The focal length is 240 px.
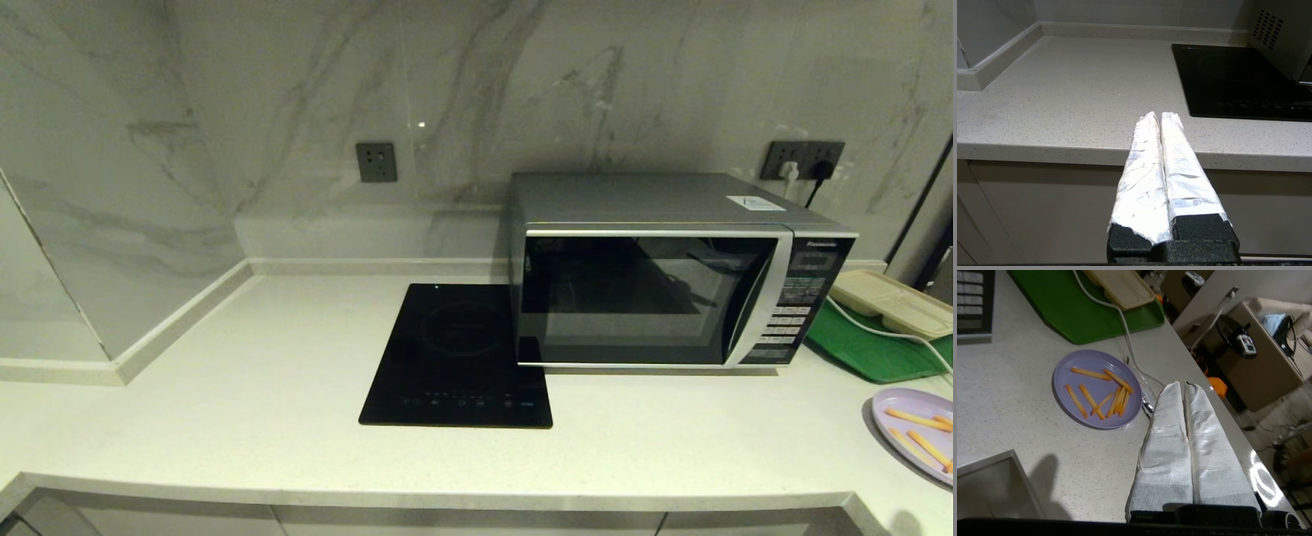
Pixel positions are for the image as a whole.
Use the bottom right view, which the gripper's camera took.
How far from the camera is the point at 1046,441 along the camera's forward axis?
435 mm

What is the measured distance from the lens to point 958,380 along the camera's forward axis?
42.1 cm

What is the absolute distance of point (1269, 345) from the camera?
125.2 cm

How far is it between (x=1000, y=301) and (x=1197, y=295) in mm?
931

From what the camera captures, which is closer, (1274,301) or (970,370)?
(970,370)

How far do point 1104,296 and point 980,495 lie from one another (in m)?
0.526

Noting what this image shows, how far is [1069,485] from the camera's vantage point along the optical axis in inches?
16.36

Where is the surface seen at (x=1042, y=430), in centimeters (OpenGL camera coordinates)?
(-16.2, -4.9, -44.1)

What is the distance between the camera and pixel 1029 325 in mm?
528

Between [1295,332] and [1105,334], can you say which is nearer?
[1105,334]

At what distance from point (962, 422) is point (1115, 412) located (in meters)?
0.252

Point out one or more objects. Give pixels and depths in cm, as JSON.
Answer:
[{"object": "plate", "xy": [1069, 373], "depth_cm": 50.2}]

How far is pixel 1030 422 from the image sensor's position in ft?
1.440

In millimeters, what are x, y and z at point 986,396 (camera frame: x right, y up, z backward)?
(-247, 10, -427)

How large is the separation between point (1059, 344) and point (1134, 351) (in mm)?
182

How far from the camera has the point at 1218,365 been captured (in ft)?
4.924

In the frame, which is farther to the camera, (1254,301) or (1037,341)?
(1254,301)

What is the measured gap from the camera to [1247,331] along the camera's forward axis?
1.285 meters
